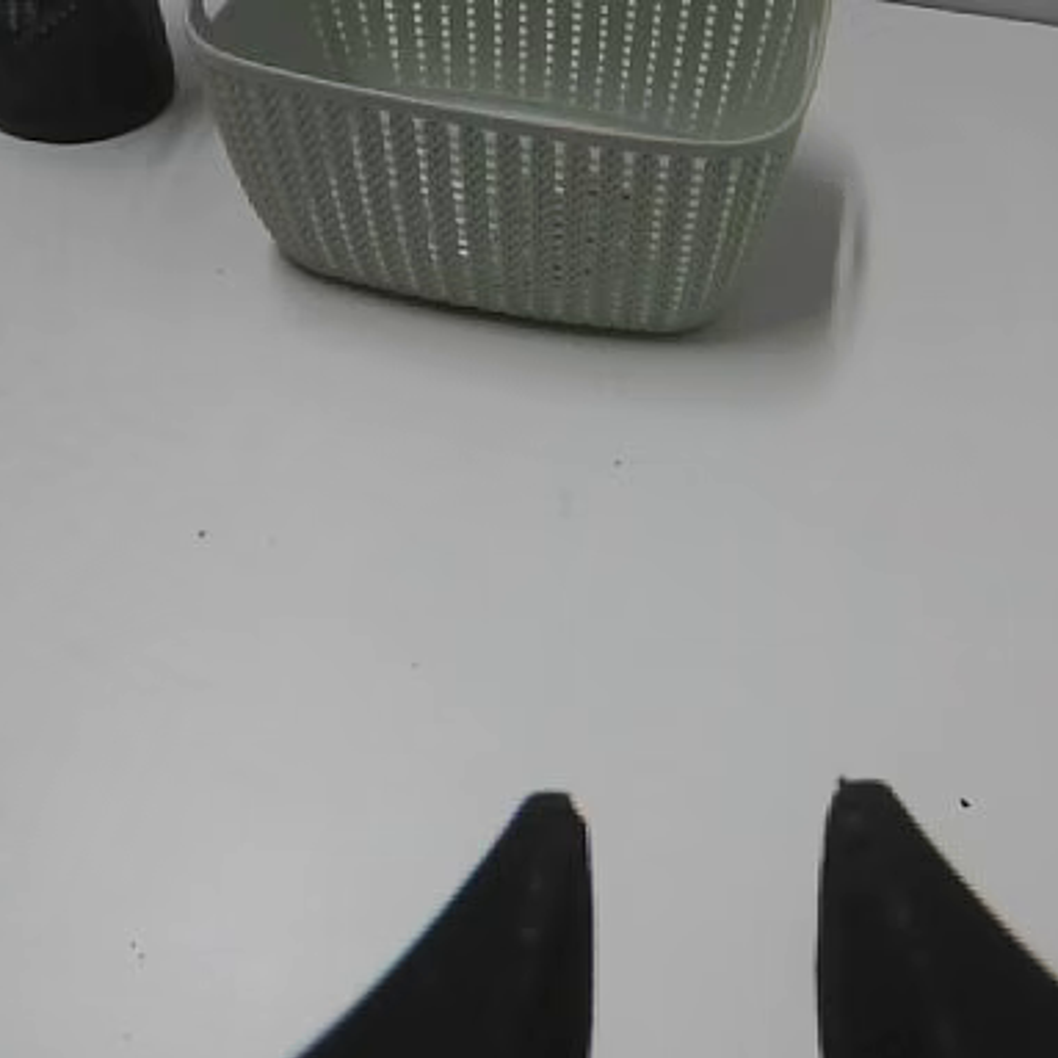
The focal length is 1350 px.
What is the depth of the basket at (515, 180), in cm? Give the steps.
Physical size ≈ 17.9 cm
Opposite edges: (233, 167), (788, 167)
Apparent size = 788 − 233 = 555 px
Distance from the camera = focal length × physical size ÷ apparent size = 1350 × 17.9 ÷ 555 = 43.5 cm
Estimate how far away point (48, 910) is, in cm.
34.4
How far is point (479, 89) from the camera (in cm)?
54.7
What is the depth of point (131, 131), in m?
0.543
